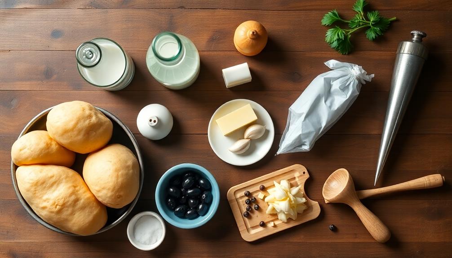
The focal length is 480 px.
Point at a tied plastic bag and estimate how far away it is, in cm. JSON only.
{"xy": [321, 105], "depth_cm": 98.2}
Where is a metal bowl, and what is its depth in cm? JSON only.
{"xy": [77, 166], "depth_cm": 95.8}
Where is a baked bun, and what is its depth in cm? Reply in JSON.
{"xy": [61, 198], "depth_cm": 87.0}
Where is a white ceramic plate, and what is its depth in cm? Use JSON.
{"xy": [231, 138], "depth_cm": 100.0}
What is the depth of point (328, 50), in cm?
102.3
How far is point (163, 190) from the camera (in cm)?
95.3
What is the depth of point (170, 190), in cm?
94.8
